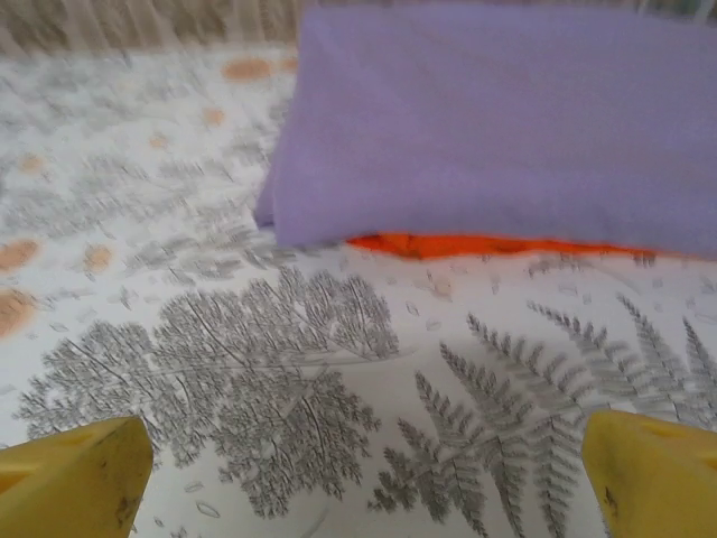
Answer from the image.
- farther target (pixel (147,46), the orange t-shirt at (493,246)): pixel (147,46)
- straight-line distance the orange t-shirt at (493,246) to pixel (611,460): 5 inches
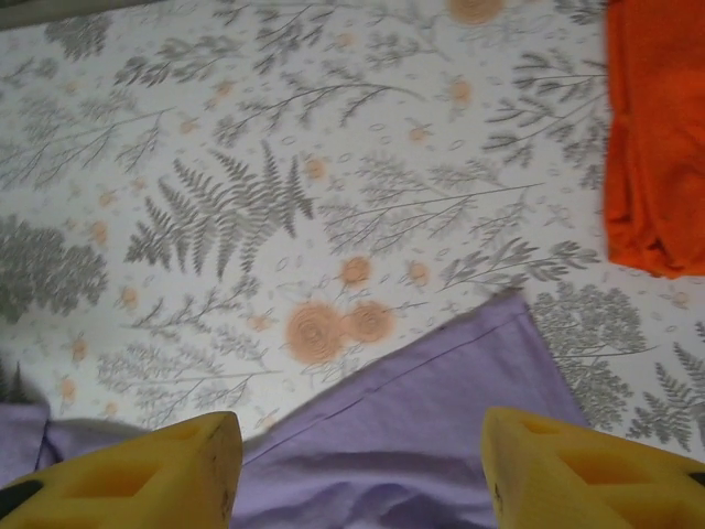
- straight-line distance the orange shirt at (654,131) to pixel (188,384): 15 inches
